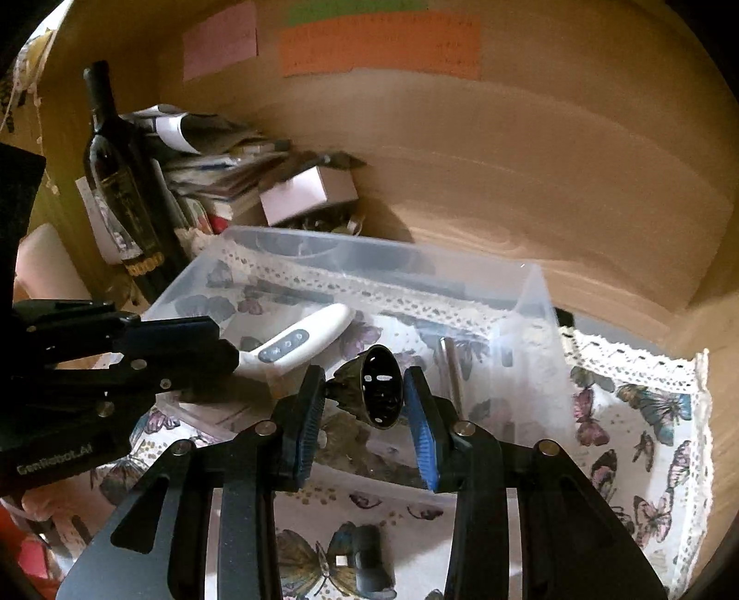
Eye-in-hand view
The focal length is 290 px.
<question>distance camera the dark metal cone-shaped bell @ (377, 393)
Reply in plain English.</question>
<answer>In camera coordinates, the dark metal cone-shaped bell @ (377, 393) has a depth of 4.5 inches.</answer>
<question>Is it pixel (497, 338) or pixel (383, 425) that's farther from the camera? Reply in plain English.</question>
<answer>Between pixel (497, 338) and pixel (383, 425), the greater distance from the camera belongs to pixel (497, 338).</answer>
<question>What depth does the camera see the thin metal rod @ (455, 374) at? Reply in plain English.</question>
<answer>The z-distance from the camera to the thin metal rod @ (455, 374) is 7.4 inches.</answer>
